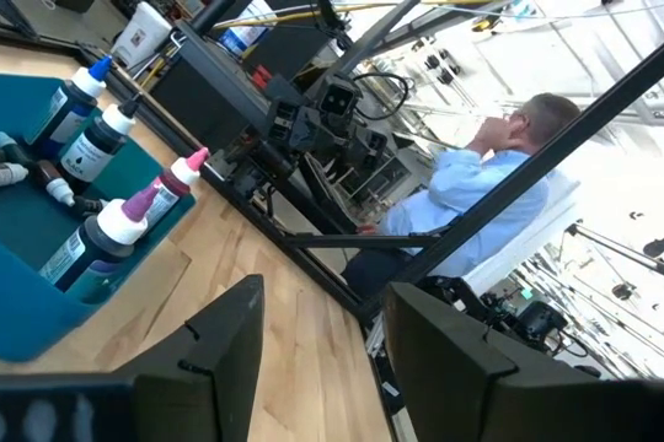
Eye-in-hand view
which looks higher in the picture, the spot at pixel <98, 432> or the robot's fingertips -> the robot's fingertips
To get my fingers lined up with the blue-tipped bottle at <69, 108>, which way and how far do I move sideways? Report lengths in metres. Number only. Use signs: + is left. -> +0.209
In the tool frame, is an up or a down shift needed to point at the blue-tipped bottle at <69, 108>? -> up
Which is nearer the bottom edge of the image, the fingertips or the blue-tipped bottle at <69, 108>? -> the fingertips
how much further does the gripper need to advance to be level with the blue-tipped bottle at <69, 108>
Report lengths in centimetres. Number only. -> 27.2
